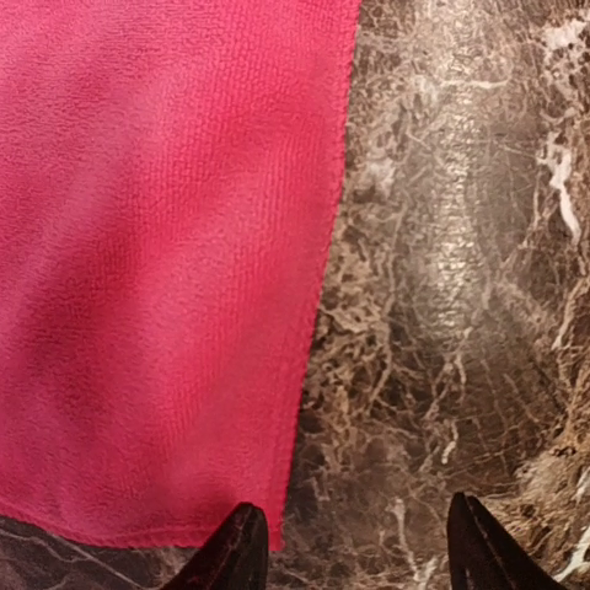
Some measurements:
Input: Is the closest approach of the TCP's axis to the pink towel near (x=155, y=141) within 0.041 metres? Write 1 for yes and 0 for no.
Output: 0
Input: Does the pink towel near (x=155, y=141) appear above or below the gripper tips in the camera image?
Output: In the camera image, the pink towel near (x=155, y=141) is above the gripper tips.
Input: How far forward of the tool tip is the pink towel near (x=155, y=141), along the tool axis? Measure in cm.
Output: 2.6 centimetres ahead.
